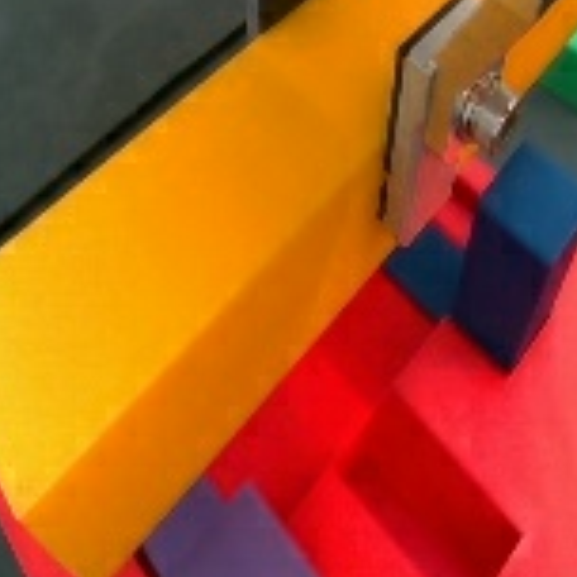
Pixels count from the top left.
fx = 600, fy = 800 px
At what distance from the camera does the blue post at (521, 256) appear? Report lengths in m. Digits only.
0.196
What's the depth of the point at (381, 294) in this frame? Report lengths in m. Digits only.
0.264
Are the camera and the yellow bar at (195, 263) more than 0.04 m apart? Reply YES or NO.
YES
The point at (301, 411) further away than the point at (316, 85)? Reply YES or NO.
YES
What's the depth of the point at (563, 176) in this frame? Report lengths in m. Digits only.
0.202
Compute the depth of the point at (81, 434) in camera coordinates. Report lengths in m. Digits only.
0.094
What's the camera depth reading for the point at (423, 552)? Report lengths in m. Digits only.
0.253
Looking at this photo, what's the depth of the point at (415, 70)? Report lengths in m. Digits only.
0.104
